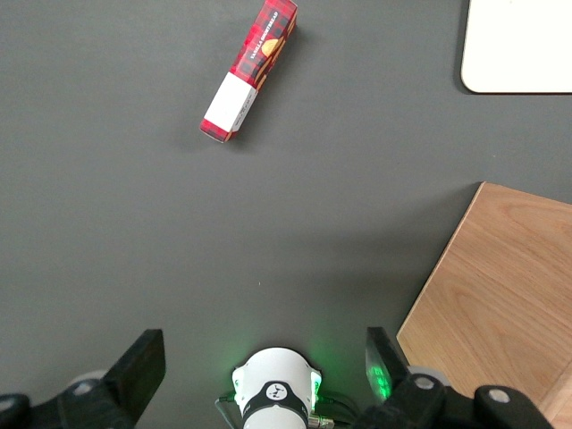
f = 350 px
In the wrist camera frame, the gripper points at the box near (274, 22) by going up.
